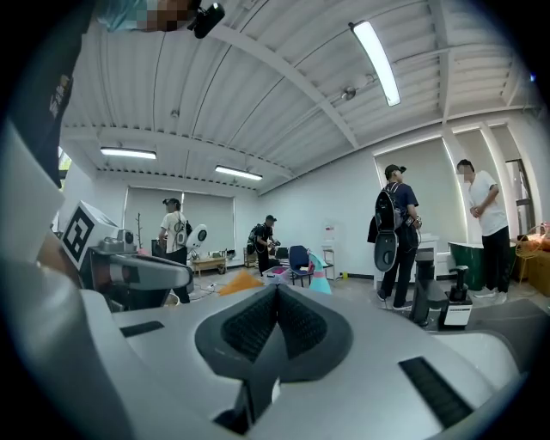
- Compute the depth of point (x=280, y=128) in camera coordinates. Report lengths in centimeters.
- 206.3 centimeters or so.
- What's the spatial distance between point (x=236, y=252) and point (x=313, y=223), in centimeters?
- Straight line: 281.7 centimeters.
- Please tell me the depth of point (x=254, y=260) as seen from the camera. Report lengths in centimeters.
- 448.9 centimeters, roughly.
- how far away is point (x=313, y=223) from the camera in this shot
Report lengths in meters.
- Approximately 3.349 meters.
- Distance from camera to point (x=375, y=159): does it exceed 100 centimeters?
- yes
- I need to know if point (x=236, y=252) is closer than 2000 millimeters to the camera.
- no
